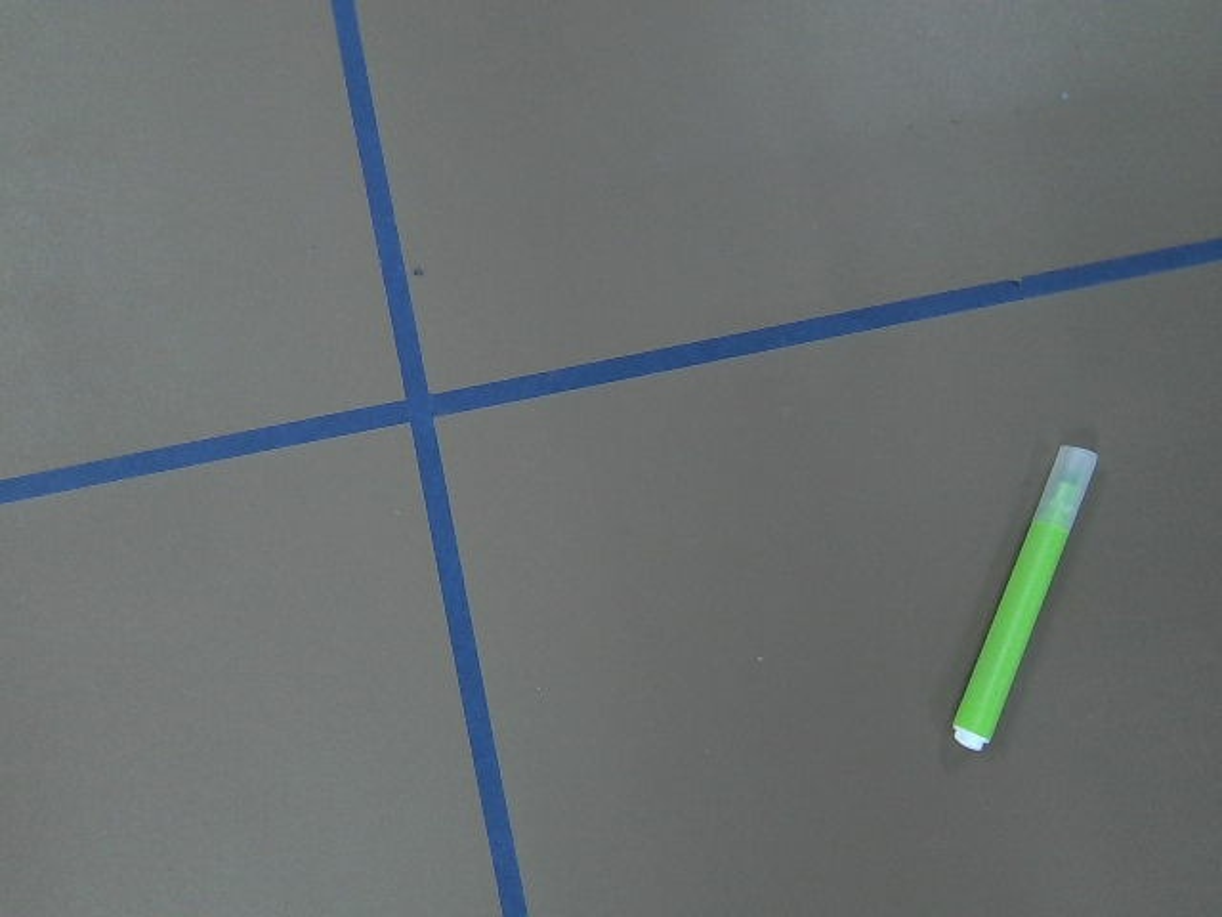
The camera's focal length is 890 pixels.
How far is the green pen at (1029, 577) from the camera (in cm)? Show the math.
Actual size ≈ 13.4 cm
Endpoints: (966, 746), (1079, 447)
Apparent size = √((1079 - 966)² + (746 - 447)²) = 320 px
Distance from the camera = focal length × actual size / apparent size = 890 × 13.4 / 320 = 37.3 cm
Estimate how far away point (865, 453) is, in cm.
38.7
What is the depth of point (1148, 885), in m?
0.375
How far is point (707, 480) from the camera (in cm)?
38.5
